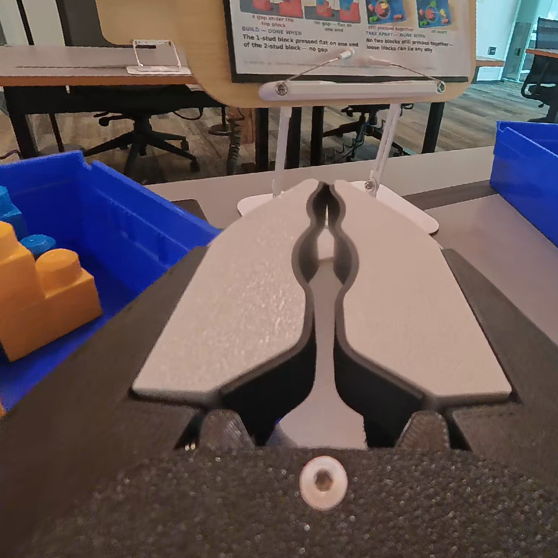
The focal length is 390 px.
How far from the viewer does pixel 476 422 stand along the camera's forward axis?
0.061 metres

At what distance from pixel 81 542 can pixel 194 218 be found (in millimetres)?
239

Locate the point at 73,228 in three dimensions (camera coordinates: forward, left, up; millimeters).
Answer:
(401, 193, 53)

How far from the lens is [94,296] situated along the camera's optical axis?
33.5 centimetres

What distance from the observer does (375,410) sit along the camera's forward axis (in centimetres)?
7.5

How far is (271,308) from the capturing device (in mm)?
81

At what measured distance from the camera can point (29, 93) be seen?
1.433 m

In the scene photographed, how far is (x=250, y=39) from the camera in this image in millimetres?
331

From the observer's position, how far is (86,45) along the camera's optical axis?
2.075 metres

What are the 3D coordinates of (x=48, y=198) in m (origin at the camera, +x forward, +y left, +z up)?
(0.373, 0.202, 0.077)

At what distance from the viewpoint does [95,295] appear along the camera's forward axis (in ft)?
1.099

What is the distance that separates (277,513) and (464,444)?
1.12 inches

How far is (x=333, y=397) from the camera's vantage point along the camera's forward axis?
0.287 meters

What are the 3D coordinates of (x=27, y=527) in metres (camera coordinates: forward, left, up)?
(0.058, 0.030, -0.029)
